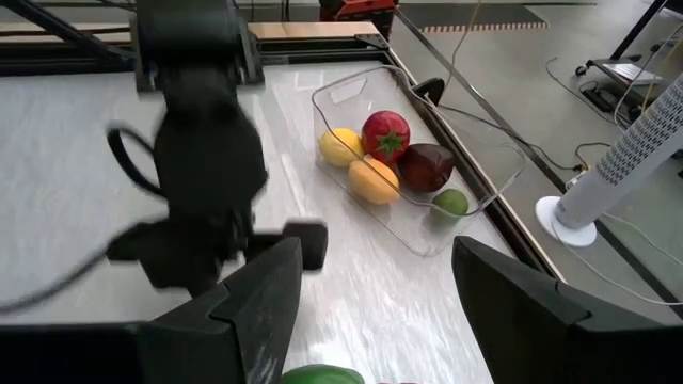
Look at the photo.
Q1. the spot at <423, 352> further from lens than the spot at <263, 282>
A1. yes

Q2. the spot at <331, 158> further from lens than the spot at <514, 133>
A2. no

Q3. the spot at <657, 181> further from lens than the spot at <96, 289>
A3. yes

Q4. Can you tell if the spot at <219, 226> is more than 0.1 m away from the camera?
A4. yes

